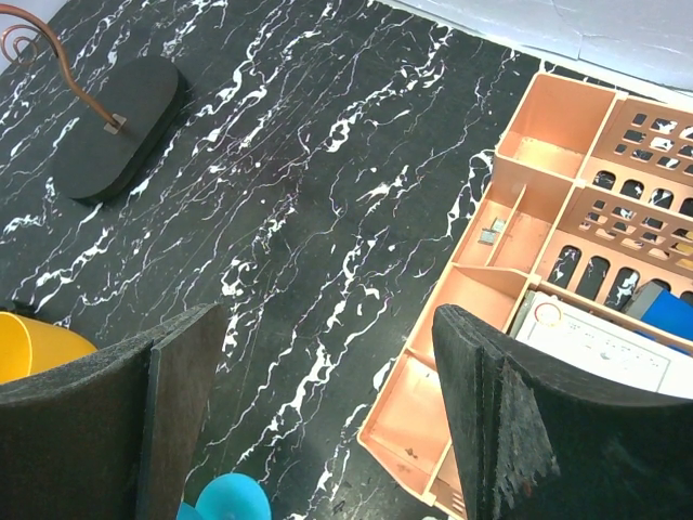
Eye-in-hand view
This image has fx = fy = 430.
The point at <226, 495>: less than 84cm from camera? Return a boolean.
true
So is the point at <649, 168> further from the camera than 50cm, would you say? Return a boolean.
false
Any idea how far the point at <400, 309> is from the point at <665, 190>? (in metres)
approximately 0.255m
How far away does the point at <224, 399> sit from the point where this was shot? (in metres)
approximately 0.410m
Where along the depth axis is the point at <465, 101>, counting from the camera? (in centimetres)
approximately 44.9cm
